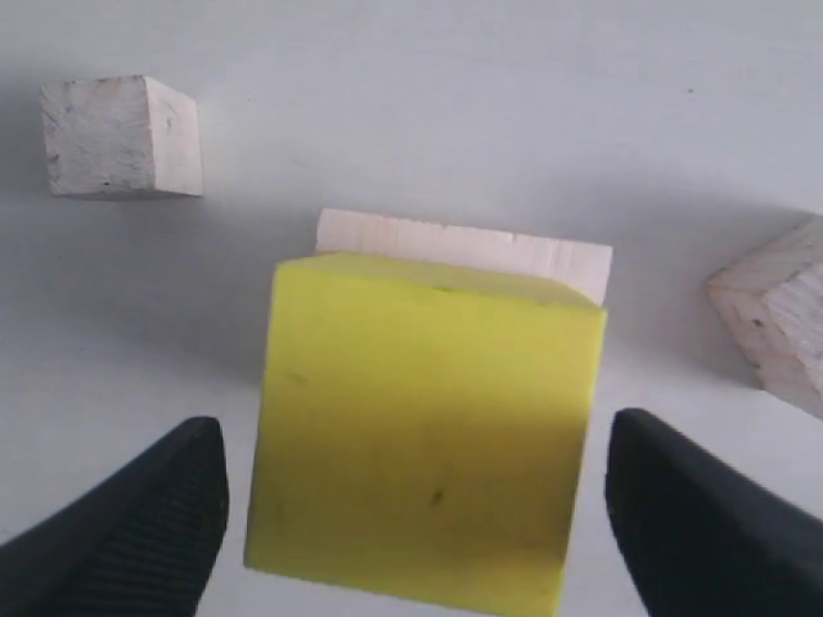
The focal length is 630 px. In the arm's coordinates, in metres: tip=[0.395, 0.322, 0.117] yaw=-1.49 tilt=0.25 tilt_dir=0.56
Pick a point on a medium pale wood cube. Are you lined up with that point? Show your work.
Medium pale wood cube: at (575, 264)
Where the gripper would land: (417, 462)
Offset right in the image ≈ 0.036 m
Offset up in the image ≈ 0.033 m
Image right, in the arm's axes = (cos(yaw), sin(yaw)) = (cos(-1.49), sin(-1.49)) = (0.081, -0.997)
Image up, in the arm's axes = (-sin(yaw), cos(yaw)) = (0.997, 0.081)
Move = offset right * image right + offset up * image up = 0.036 * (0.081, -0.997) + 0.033 * (0.997, 0.081) = (0.036, -0.033) m
New position = tip + move = (0.395, 0.322) + (0.036, -0.033) = (0.431, 0.289) m
Length of the move = sqrt(0.036^2 + (-0.033)^2) = 0.049 m
Lined up (within 0.02 m)? 0.049 >= 0.02, so no
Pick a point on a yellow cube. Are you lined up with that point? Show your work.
Yellow cube: at (427, 386)
Where the gripper would land: (417, 462)
Offset right in the image ≈ 0.002 m
Offset up in the image ≈ 0.016 m
Image right, in the arm's axes = (cos(yaw), sin(yaw)) = (cos(-1.49), sin(-1.49)) = (0.081, -0.997)
Image up, in the arm's axes = (-sin(yaw), cos(yaw)) = (0.997, 0.081)
Move = offset right * image right + offset up * image up = 0.002 * (0.081, -0.997) + 0.016 * (0.997, 0.081) = (0.016, -0.001) m
New position = tip + move = (0.395, 0.322) + (0.016, -0.001) = (0.411, 0.321) m
Length of the move = sqrt(0.016^2 + (-0.001)^2) = 0.016 m
Lined up (within 0.02 m)? 0.016 < 0.02, so yes
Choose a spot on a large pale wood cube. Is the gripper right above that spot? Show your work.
Large pale wood cube: at (121, 134)
Where the gripper would land: (417, 462)
Offset right in the image ≈ -0.112 m
Offset up in the image ≈ 0.068 m
Image right, in the arm's axes = (cos(yaw), sin(yaw)) = (cos(-1.49), sin(-1.49)) = (0.081, -0.997)
Image up, in the arm's axes = (-sin(yaw), cos(yaw)) = (0.997, 0.081)
Move = offset right * image right + offset up * image up = -0.112 * (0.081, -0.997) + 0.068 * (0.997, 0.081) = (0.059, 0.117) m
New position = tip + move = (0.395, 0.322) + (0.059, 0.117) = (0.454, 0.439) m
Length of the move = sqrt(0.059^2 + 0.117^2) = 0.131 m
Lined up (within 0.02 m)? 0.131 >= 0.02, so no
